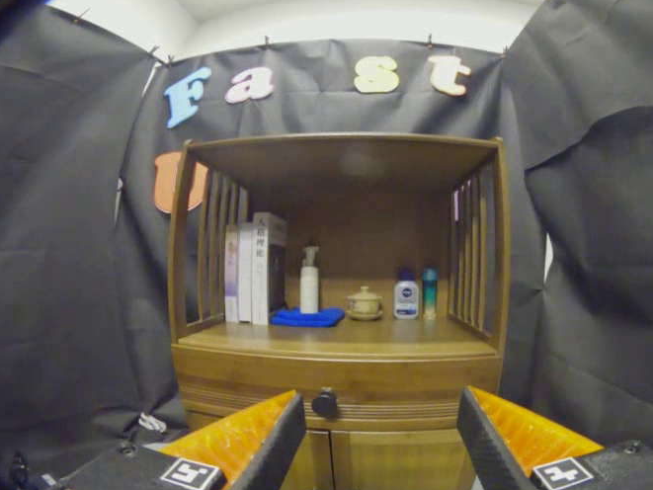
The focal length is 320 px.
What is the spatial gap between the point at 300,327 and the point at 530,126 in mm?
1186

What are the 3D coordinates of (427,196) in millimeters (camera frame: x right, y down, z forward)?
(264, -154, 814)

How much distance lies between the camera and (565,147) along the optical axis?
786mm

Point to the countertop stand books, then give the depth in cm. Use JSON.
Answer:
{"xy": [252, 270], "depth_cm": 69.3}

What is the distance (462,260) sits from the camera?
0.658 meters

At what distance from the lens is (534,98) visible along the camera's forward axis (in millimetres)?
937

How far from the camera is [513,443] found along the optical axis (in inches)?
2.96

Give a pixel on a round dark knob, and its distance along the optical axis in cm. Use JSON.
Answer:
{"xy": [325, 402], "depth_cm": 41.0}

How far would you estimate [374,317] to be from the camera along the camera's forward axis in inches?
28.84

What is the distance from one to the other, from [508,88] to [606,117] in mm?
673

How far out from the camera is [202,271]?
610 millimetres

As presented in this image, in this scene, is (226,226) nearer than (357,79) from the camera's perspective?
Yes

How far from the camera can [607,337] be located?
0.569 meters

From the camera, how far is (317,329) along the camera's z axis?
63.6 cm

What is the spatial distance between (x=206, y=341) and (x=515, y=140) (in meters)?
1.314

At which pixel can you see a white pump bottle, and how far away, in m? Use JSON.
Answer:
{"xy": [310, 282], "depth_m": 0.794}

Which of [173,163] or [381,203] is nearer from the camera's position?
[381,203]

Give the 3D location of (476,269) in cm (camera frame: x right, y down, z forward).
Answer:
(28.8, 5.1, 56.4)

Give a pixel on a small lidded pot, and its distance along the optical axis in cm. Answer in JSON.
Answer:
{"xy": [366, 302], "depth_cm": 73.0}

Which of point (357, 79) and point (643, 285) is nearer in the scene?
point (643, 285)

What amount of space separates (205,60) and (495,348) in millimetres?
1861
